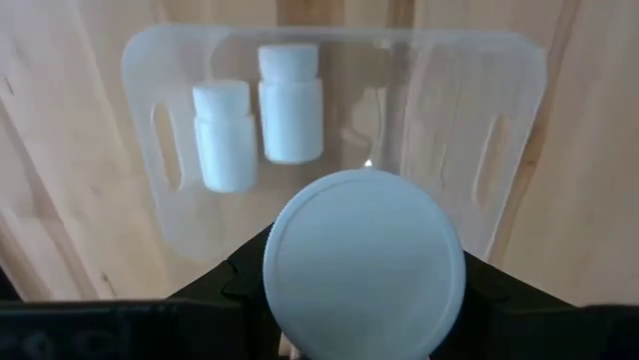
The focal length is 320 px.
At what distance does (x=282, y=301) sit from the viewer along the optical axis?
0.215 ft

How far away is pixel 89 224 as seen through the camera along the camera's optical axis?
0.299 m

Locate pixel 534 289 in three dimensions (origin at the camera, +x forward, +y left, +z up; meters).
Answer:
(0.064, -0.042, -0.021)

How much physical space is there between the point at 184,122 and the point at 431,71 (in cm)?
18.3

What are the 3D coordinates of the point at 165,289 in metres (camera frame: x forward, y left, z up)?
(0.335, 0.163, -0.111)

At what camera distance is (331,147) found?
24.8 cm

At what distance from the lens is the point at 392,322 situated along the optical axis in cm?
6.5

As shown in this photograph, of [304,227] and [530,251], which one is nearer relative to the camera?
[304,227]

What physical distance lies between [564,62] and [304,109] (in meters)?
0.175

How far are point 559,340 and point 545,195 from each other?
0.259m

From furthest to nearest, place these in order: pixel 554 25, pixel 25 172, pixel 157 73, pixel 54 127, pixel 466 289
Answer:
pixel 25 172 → pixel 54 127 → pixel 157 73 → pixel 554 25 → pixel 466 289

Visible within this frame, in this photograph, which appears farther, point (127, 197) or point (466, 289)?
point (127, 197)

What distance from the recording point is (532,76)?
216mm

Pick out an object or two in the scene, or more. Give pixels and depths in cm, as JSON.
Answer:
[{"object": "white cap", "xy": [364, 262], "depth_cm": 6.7}]

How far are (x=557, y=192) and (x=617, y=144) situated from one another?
0.050m

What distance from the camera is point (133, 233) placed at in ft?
0.986

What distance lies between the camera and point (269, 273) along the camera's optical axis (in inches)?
2.62

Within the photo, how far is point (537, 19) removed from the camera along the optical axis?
0.655 feet
